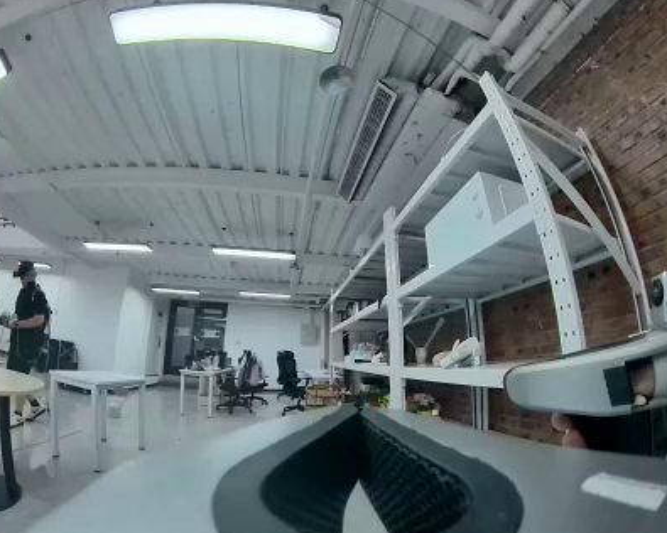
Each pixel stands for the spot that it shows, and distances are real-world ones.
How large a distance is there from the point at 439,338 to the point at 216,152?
2.661 meters

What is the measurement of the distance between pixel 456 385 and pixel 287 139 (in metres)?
2.495

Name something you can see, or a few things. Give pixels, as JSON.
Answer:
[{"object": "ceiling light", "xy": [225, 24]}]

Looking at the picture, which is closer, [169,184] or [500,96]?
[500,96]

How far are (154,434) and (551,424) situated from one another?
12.695ft

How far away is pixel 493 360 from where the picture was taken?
4.350 ft

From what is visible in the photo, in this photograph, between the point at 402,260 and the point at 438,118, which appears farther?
the point at 402,260

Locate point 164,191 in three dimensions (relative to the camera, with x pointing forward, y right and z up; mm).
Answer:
(2795, -2052, 928)

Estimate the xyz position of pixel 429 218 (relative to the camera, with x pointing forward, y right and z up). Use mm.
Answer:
(1428, 562, 290)

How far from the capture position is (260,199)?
3092 mm

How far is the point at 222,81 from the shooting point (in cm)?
162.5

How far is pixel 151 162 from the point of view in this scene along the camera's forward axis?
7.640 feet

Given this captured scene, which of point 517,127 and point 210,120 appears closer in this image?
point 517,127

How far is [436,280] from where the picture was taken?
1.091 metres

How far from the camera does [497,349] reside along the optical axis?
51.90 inches

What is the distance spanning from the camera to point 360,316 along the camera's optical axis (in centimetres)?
203.1

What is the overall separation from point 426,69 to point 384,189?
106.0 cm

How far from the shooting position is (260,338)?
6208 mm
